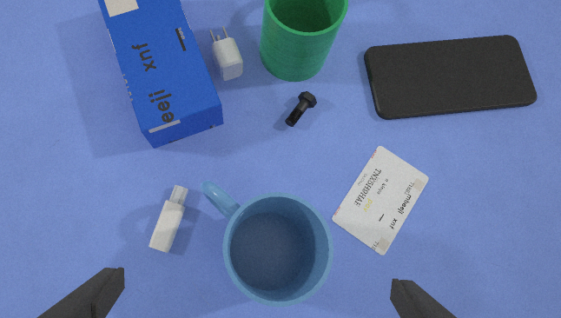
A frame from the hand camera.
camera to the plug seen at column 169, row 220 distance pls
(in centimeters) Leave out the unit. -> 30.5
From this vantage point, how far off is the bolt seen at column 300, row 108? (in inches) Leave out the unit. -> 13.5
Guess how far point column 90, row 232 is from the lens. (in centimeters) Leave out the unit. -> 30.5
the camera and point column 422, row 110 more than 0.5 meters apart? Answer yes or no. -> no
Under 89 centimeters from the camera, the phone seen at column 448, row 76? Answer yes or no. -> yes
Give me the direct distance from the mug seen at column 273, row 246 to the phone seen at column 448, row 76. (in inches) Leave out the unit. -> 9.3
